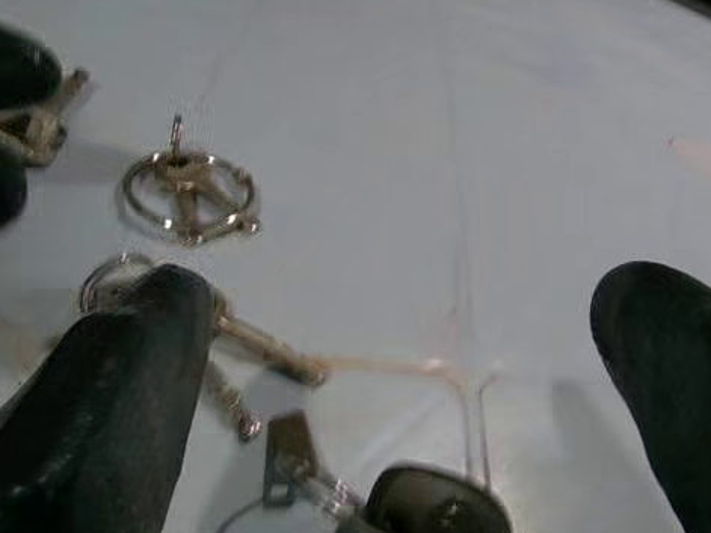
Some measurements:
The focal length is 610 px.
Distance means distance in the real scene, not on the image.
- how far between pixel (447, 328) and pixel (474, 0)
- A string stretched from pixel (447, 328) to pixel (474, 0) would measure 35.1 cm.
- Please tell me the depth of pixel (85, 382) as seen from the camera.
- Measured from the camera, pixel (85, 382) is 6.5 cm away.
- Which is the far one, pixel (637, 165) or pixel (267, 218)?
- Of pixel (637, 165) and pixel (267, 218), the one sitting further away is pixel (637, 165).
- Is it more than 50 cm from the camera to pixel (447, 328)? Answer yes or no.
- No.
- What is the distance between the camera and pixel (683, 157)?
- The distance between the lens and pixel (683, 157) is 34.4 cm.
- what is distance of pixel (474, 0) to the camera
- The depth of pixel (474, 0) is 45.7 cm.
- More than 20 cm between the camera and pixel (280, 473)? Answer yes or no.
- No.
